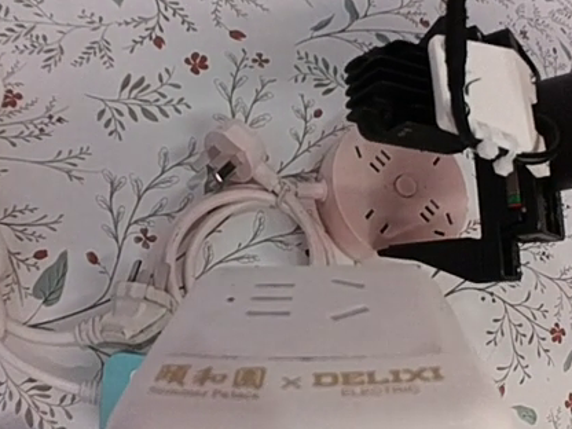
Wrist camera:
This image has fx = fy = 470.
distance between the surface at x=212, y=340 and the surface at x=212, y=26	289mm
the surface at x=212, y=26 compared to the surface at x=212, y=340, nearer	the surface at x=212, y=340
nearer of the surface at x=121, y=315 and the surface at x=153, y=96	the surface at x=121, y=315
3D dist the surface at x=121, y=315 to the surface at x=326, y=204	137mm
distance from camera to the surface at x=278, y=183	273mm
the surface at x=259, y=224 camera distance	286mm
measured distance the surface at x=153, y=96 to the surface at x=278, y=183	101mm
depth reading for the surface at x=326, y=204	286mm
